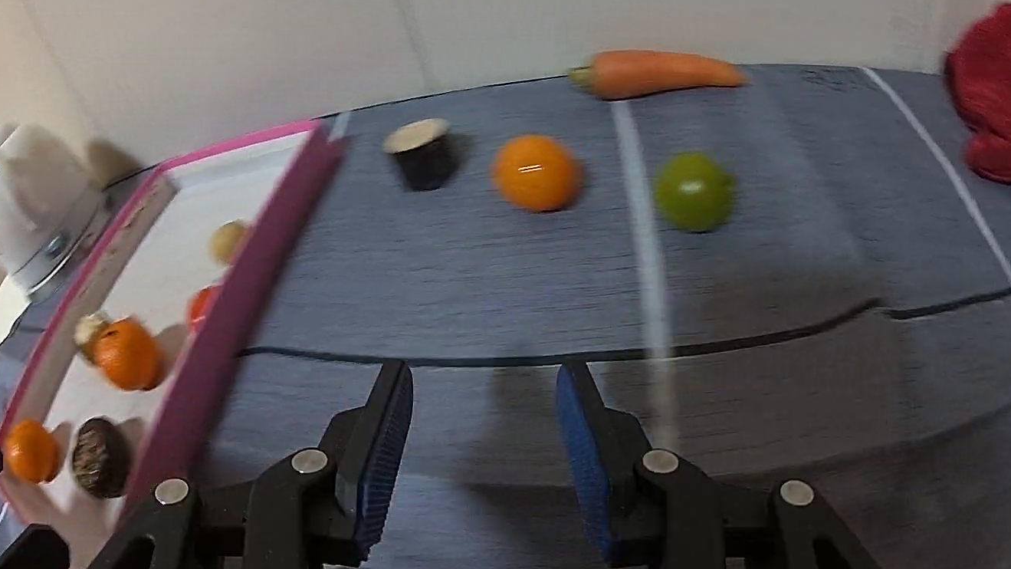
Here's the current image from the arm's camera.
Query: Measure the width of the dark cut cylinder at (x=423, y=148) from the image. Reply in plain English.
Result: The real width of the dark cut cylinder at (x=423, y=148) is roughly 3.2 cm.
